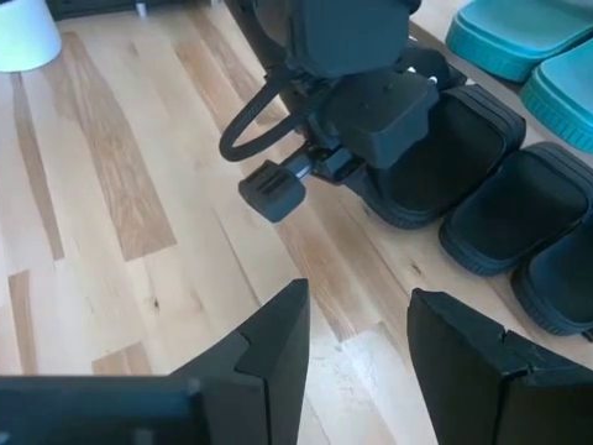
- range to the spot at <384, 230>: 40cm
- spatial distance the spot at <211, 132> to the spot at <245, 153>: 21cm
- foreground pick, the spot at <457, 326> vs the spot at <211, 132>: the spot at <457, 326>
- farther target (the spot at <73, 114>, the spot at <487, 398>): the spot at <73, 114>
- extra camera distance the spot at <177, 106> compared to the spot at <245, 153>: 21cm
